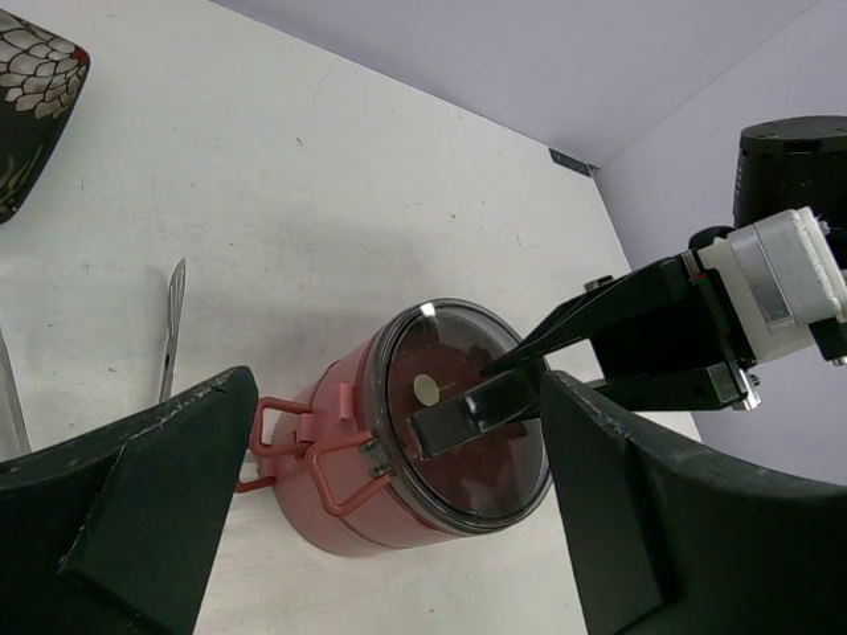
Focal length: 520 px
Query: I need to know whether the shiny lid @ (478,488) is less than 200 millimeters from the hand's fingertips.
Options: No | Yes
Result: Yes
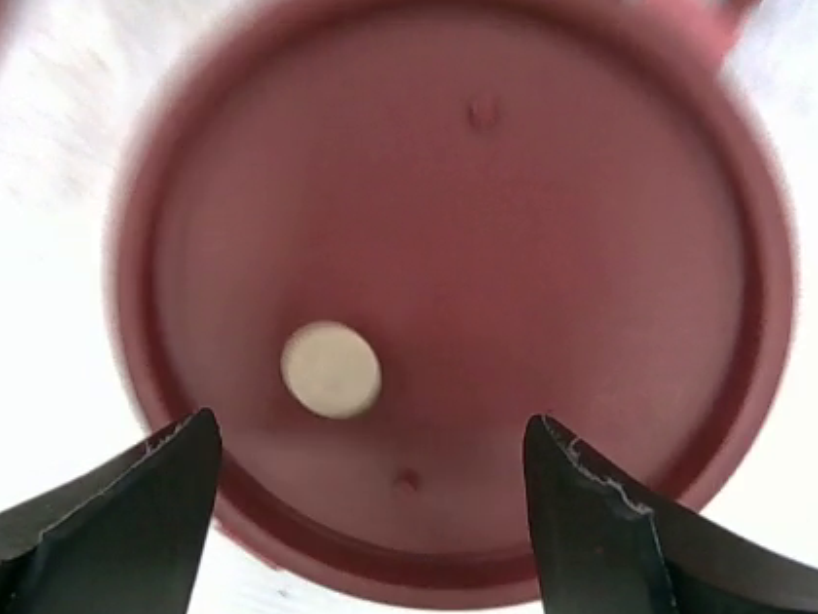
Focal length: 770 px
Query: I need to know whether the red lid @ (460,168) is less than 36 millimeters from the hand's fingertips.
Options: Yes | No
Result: No
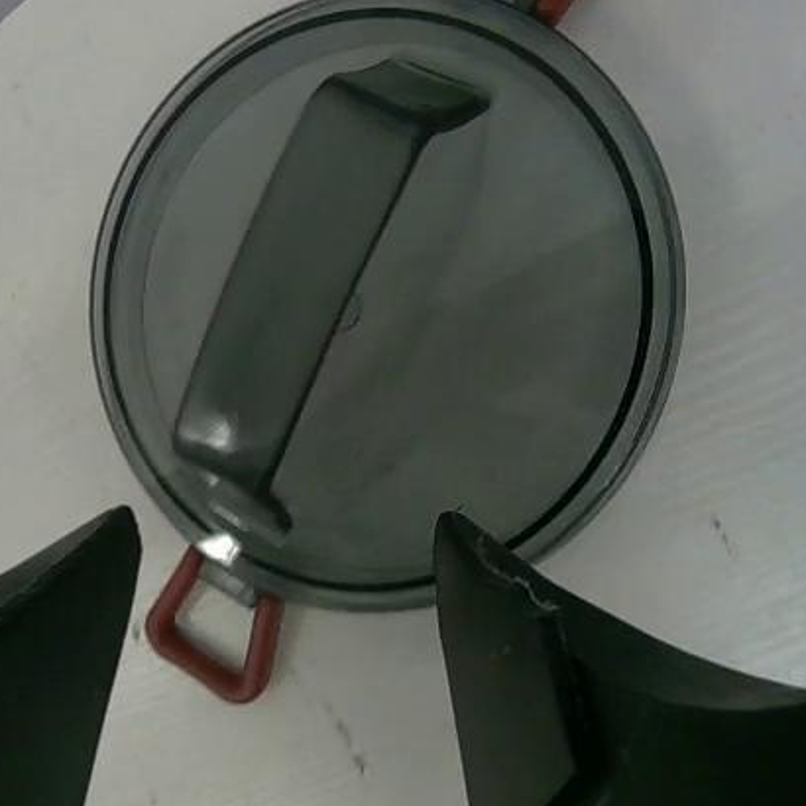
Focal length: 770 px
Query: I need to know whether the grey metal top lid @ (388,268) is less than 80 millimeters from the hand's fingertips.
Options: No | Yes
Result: Yes
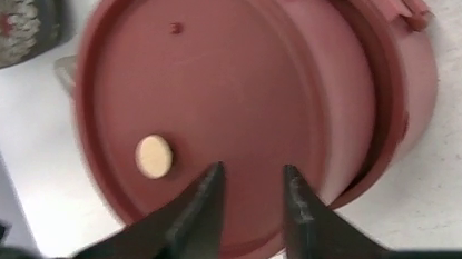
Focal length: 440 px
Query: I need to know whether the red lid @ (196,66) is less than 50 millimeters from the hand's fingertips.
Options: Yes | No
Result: No
